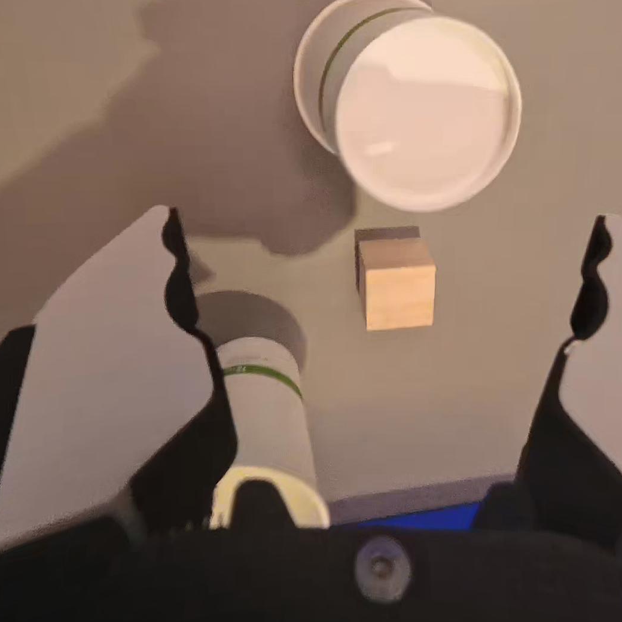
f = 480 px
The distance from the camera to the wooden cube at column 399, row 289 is 0.26 m.
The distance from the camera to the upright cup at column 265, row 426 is 0.26 m.
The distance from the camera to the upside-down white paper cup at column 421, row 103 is 0.14 m.
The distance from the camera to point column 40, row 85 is 0.24 m.
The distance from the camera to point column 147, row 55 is 0.23 m.
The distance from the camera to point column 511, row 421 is 0.37 m.
